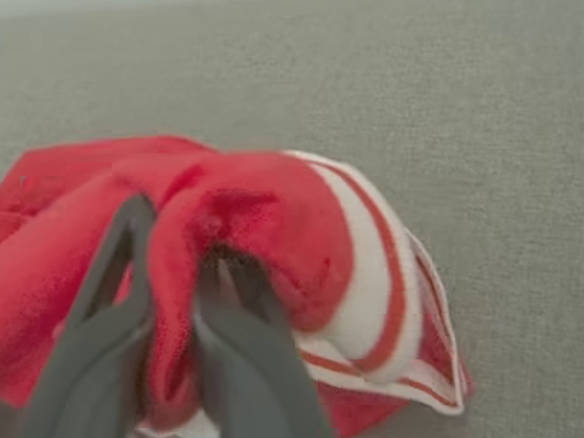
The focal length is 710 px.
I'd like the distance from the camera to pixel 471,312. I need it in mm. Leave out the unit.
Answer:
259
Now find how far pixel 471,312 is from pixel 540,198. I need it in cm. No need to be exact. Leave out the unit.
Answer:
6
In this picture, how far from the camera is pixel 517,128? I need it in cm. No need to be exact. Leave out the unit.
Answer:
31
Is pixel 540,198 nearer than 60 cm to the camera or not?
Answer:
Yes
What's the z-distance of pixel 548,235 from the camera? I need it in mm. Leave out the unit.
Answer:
272
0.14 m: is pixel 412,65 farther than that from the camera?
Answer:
Yes
